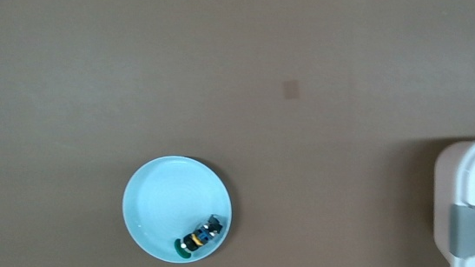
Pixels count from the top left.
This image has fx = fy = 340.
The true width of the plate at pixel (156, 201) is 184mm.
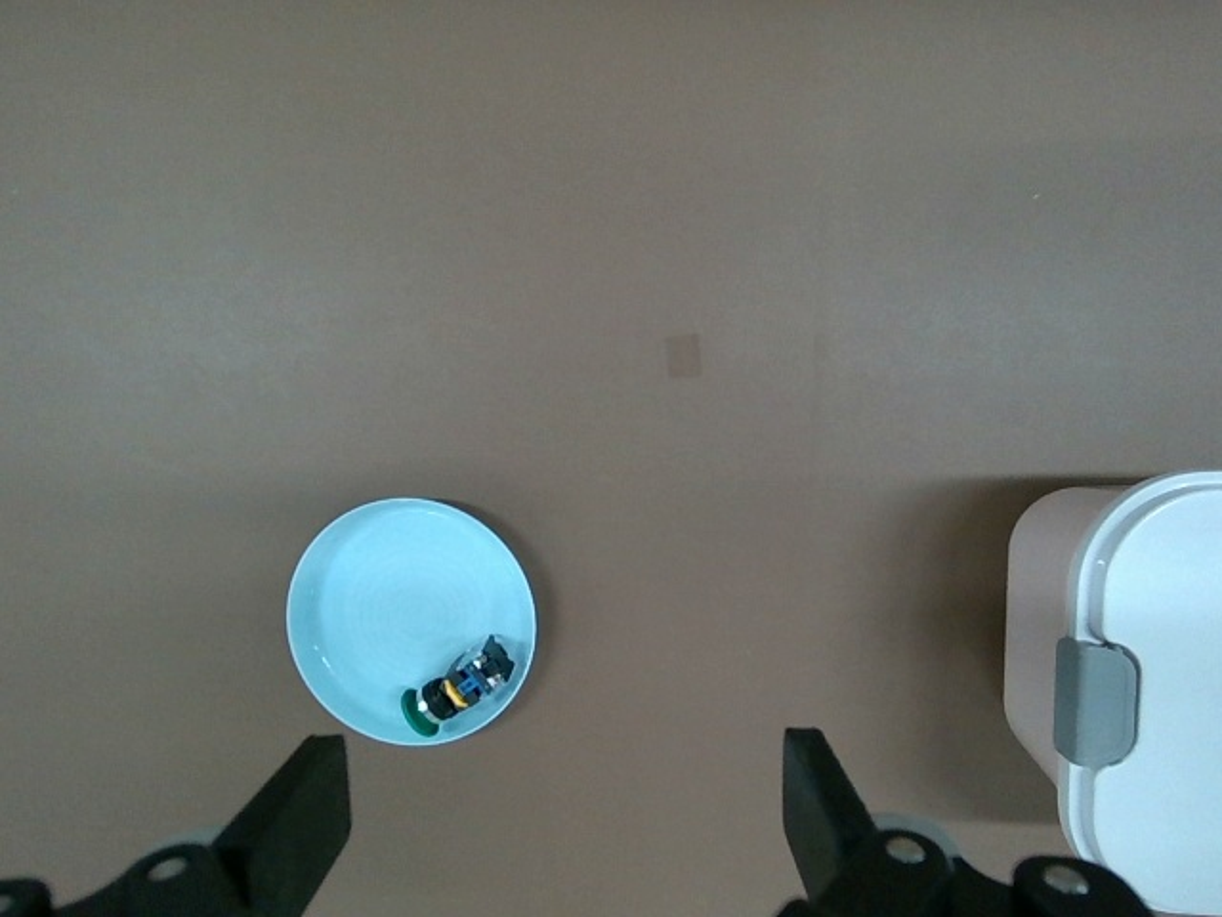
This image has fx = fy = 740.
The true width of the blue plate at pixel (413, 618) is 185mm.
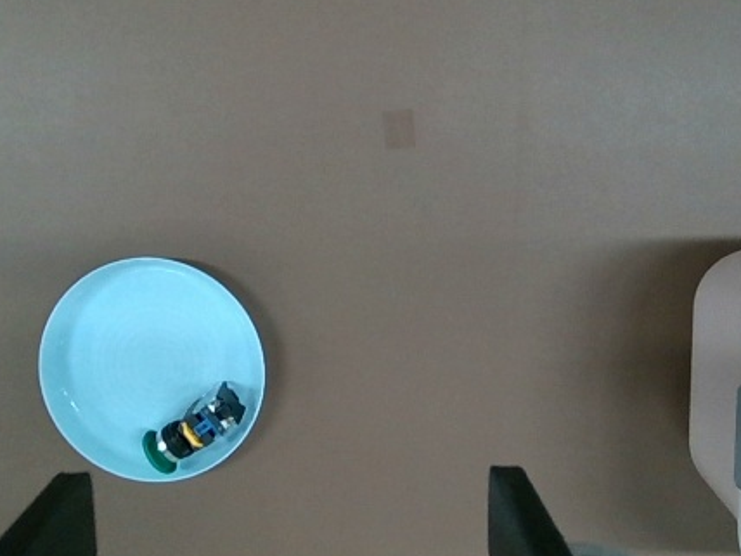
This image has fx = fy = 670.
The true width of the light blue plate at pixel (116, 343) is 184mm.
